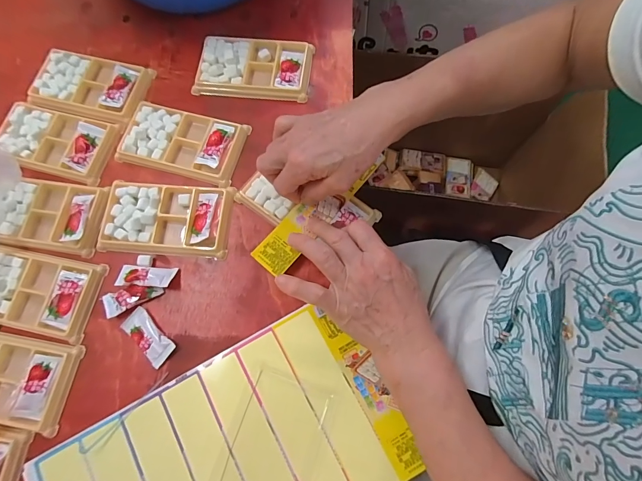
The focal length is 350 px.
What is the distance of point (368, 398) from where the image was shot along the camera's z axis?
1.047 feet

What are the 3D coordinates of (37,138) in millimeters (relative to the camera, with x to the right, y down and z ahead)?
(-324, -117, 395)

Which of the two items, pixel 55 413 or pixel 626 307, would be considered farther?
pixel 55 413

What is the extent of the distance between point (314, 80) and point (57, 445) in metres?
0.460

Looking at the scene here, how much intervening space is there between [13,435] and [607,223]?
19.87 inches

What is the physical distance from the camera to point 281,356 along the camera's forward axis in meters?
0.333

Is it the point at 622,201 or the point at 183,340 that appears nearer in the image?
the point at 622,201

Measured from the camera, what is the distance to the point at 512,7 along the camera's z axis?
23.22 inches

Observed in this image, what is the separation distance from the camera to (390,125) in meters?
0.291

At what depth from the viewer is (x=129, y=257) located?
0.368 m

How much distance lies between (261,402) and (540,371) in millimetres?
231

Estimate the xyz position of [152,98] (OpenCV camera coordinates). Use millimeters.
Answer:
(-204, -173, 421)

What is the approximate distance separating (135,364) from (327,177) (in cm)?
26.0

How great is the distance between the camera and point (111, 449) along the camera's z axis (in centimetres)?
31.5

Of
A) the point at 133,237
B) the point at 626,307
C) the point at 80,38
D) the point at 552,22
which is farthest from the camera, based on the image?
the point at 80,38

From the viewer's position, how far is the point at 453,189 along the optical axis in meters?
1.015

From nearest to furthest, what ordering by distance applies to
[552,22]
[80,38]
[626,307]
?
1. [626,307]
2. [552,22]
3. [80,38]

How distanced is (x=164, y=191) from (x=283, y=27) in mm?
253

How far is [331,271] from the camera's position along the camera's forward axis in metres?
0.297

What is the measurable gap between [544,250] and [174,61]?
45.6 cm

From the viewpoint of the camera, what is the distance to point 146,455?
1.046 ft

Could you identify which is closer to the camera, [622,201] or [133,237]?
[622,201]

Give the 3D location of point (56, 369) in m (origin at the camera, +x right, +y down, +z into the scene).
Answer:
(-0.255, 0.125, 0.334)
